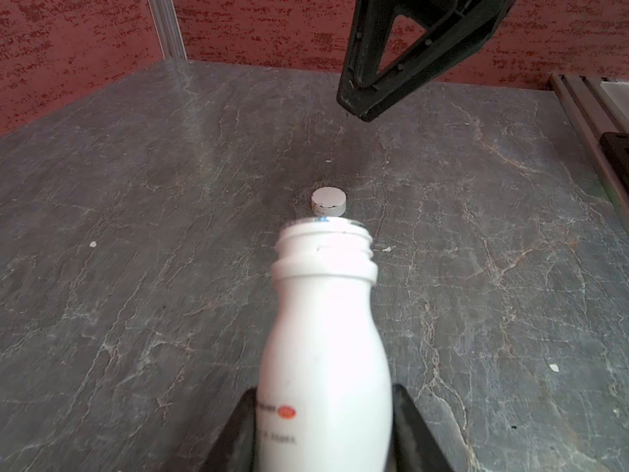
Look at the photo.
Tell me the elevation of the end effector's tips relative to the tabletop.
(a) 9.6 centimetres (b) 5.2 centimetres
a
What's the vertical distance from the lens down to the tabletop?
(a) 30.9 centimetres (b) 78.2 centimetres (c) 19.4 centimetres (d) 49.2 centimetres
c
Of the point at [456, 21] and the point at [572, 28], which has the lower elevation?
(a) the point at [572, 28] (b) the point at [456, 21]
a
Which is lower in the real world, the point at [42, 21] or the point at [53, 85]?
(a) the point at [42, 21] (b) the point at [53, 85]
b
